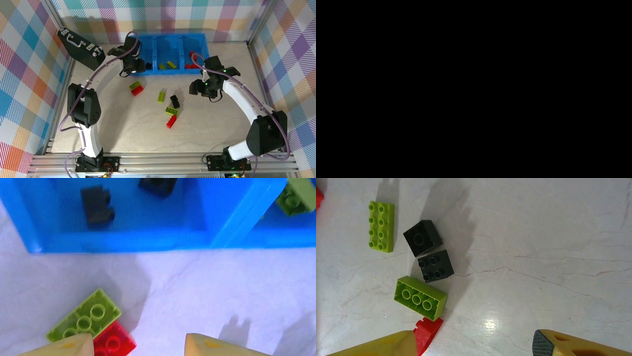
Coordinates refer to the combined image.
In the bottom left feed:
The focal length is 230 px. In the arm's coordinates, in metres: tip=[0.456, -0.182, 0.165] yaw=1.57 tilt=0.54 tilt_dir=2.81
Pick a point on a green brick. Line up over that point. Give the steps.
Green brick: pixel (84, 316)
Going straight down, the gripper lands at: (113, 305)
Gap right in the image ≈ -0.027 m
Gap up in the image ≈ -0.009 m
Image right, in the arm's axes = (cos(yaw), sin(yaw)) = (cos(1.57), sin(1.57)) = (0.001, 1.000)
Image up, in the arm's axes = (-sin(yaw), cos(yaw)) = (-1.000, 0.001)
Move = gap right × image right + gap up × image up = -0.027 × (0.001, 1.000) + (-0.009) × (-1.000, 0.001) = (0.009, -0.027) m
Goal = tip + move = (0.456, -0.182) + (0.009, -0.027) = (0.465, -0.209) m
Length of the move = √(0.009² + (-0.027)²) = 0.028 m
Lined up before the move (within 0.02 m)? 0.028 ≥ 0.02, so no
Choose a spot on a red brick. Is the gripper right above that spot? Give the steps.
Red brick: pixel (110, 348)
Going straight down, the gripper lands at: (113, 305)
Gap right in the image ≈ -0.003 m
Gap up in the image ≈ -0.040 m
Image right, in the arm's axes = (cos(yaw), sin(yaw)) = (cos(1.57), sin(1.57)) = (0.001, 1.000)
Image up, in the arm's axes = (-sin(yaw), cos(yaw)) = (-1.000, 0.001)
Move = gap right × image right + gap up × image up = -0.003 × (0.001, 1.000) + (-0.040) × (-1.000, 0.001) = (0.040, -0.003) m
Goal = tip + move = (0.456, -0.182) + (0.040, -0.003) = (0.496, -0.185) m
Length of the move = √(0.040² + (-0.003)²) = 0.040 m
Lined up (within 0.02 m)? 0.040 ≥ 0.02, so no
